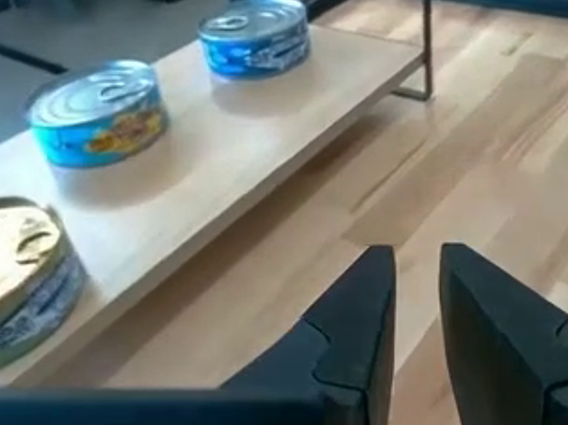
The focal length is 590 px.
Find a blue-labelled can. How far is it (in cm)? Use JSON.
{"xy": [98, 114], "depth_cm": 35.8}
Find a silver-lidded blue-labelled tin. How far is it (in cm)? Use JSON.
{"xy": [254, 38], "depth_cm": 43.4}
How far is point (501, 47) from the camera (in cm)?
55.5
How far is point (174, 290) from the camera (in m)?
0.340
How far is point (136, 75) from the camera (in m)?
0.398
